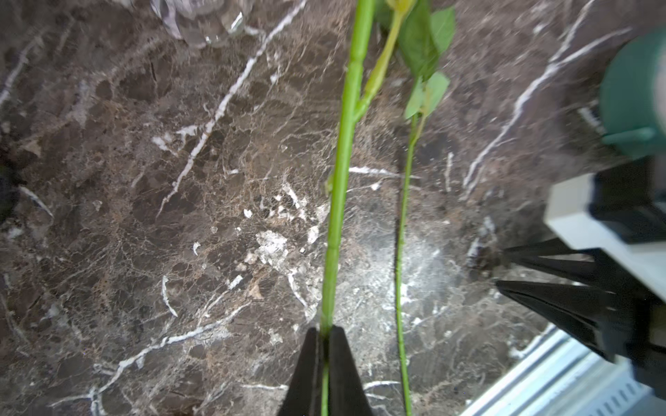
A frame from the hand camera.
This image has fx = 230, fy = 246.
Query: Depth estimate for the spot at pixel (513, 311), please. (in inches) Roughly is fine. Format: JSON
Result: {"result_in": 10}
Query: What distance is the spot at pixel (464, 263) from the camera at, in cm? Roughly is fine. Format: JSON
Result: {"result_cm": 25}
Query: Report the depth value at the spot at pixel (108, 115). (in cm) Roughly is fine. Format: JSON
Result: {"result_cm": 22}
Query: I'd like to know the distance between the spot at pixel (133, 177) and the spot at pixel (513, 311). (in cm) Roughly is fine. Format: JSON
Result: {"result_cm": 42}
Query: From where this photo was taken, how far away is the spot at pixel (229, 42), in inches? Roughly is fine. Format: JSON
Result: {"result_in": 9}
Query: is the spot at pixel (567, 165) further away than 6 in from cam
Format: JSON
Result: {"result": true}
